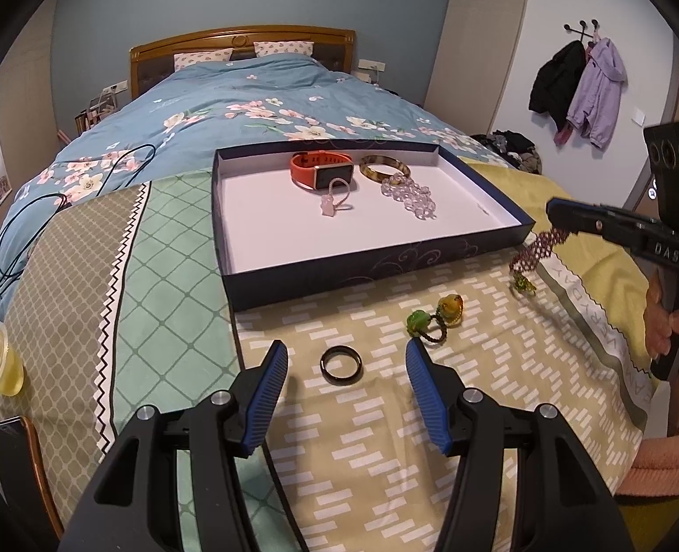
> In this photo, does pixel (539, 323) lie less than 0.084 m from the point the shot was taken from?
no
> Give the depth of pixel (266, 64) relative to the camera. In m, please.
1.346 m
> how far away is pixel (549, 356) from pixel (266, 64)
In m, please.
2.002 m
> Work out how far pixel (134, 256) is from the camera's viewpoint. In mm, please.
170 mm
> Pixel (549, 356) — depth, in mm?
157 mm
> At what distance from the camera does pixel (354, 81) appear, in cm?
140.8 cm
